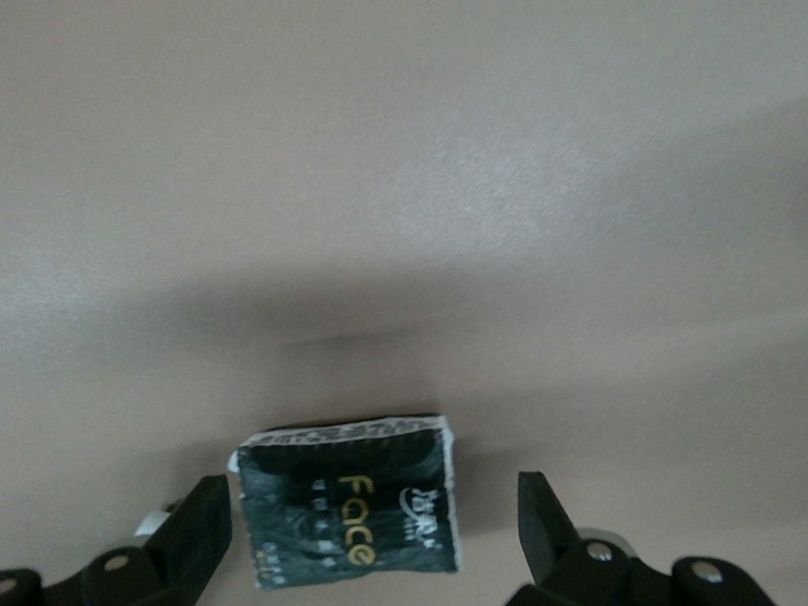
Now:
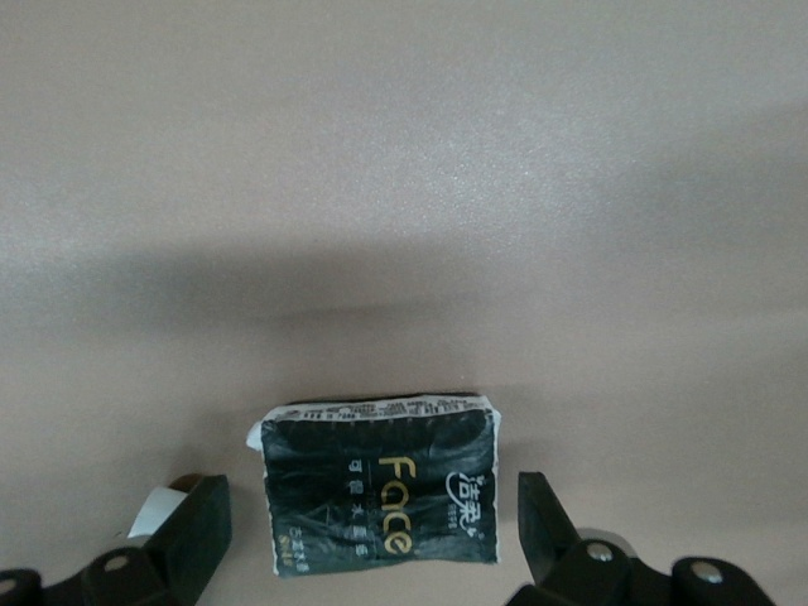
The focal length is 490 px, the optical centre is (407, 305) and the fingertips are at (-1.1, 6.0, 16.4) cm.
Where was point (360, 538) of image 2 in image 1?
[327, 551]
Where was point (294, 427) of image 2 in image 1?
[265, 451]
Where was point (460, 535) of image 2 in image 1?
[418, 547]
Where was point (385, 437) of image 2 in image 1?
[345, 457]
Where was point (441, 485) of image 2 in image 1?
[395, 500]
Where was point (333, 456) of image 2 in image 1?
[299, 476]
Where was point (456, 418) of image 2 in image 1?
[409, 438]
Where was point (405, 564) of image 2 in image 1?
[372, 575]
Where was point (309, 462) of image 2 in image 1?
[279, 483]
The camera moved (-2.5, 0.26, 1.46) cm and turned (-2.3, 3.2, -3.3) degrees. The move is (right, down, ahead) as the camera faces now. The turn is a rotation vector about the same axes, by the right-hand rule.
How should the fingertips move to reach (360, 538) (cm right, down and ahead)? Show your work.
Same point in image 1: (327, 551)
Lens distortion: small
Without the rotation = (327, 551) rotated by (2.3, -3.2, 3.3) degrees = (287, 524)
Disparity in x = 287 − 360 = -73 px
Pixels from centre = 287 − 407 = -120 px
Depth = (focal length × move right − pixels from centre × move ahead) / disparity = (490 × (-2.5) − (-120) × 1.46) / (-73) = (-1225 − (-175.2)) / (-73) = -1049.8 / (-73) = 14.4 cm
Right of the camera = (x − centre x) × depth / focal length = (360 − 407) × 14.4 / 490 = -1.4 cm
Down from the camera = (y − centre y) × depth / focal length = (538 − 305) × 14.4 / 490 = 6.8 cm
Offset = (right, down, depth) − fingertips = (-1.4, 6.8, 14.4) − (-1.1, 6.0, 16.4) = (-0.3, 0.8, -2.0) cm
Is that point where the fingertips would close? yes
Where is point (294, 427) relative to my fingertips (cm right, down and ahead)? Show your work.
Same point in image 1: (265, 451)
Lens distortion: small
Without the rotation = (265, 451) rotated by (2.3, -3.2, 3.3) degrees = (229, 423)
Disparity in x = 229 − 294 = -65 px
Pixels from centre = 229 − 407 = -178 px
Depth = (focal length × move right − pixels from centre × move ahead) / disparity = (490 × (-2.5) − (-178) × 1.46) / (-65) = (-1225 − (-259.88)) / (-65) = -965.12 / (-65) = 14.8 cm
Right of the camera = (x − centre x) × depth / focal length = (294 − 407) × 14.8 / 490 = -3.4 cm
Down from the camera = (y − centre y) × depth / focal length = (427 − 305) × 14.8 / 490 = 3.7 cm
Offset = (right, down, depth) − fingertips = (-3.4, 3.7, 14.8) − (-1.1, 6.0, 16.4) = (-2.3, -2.3, -1.6) cm
Is that point where the fingertips would close? no
